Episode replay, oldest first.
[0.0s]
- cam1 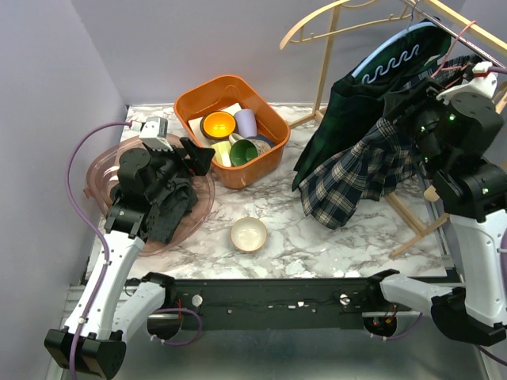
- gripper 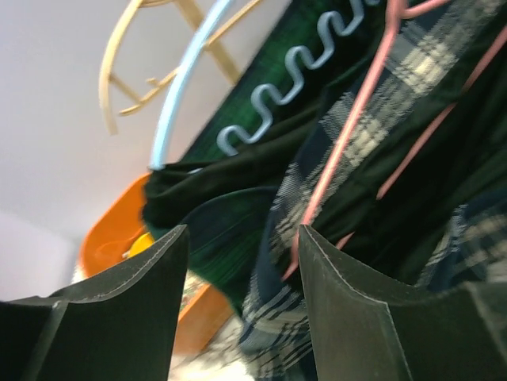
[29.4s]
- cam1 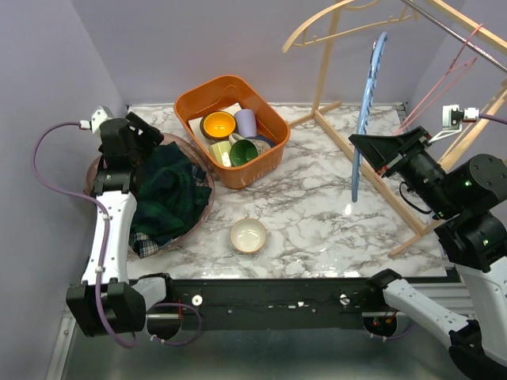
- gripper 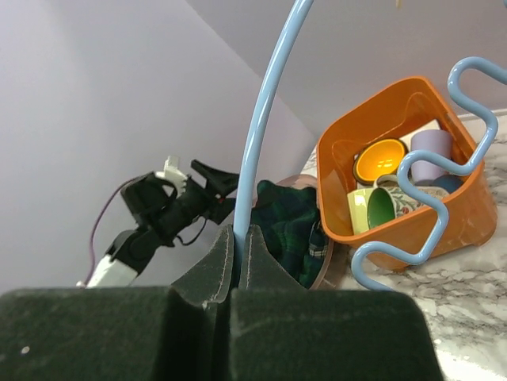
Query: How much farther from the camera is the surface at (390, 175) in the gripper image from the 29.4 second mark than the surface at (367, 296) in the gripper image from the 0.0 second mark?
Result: 21.8 inches
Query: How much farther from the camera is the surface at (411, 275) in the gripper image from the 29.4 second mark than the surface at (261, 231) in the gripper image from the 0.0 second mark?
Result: 12.3 inches
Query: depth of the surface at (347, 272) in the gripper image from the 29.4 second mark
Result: around 27.3 inches
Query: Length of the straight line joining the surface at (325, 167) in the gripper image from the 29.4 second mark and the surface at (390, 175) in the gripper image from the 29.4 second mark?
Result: around 6.3 inches
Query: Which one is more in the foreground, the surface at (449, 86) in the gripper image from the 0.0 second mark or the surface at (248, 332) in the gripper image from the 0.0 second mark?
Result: the surface at (248, 332) in the gripper image from the 0.0 second mark
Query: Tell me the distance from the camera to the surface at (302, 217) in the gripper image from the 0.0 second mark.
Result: around 7.3 inches
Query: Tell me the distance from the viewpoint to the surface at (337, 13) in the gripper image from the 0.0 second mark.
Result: around 11.6 inches
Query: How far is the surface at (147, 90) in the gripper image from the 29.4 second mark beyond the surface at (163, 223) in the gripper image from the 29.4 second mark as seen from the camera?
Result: around 11.0 inches
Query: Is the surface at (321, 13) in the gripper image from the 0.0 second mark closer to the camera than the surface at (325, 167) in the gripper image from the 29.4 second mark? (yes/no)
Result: yes
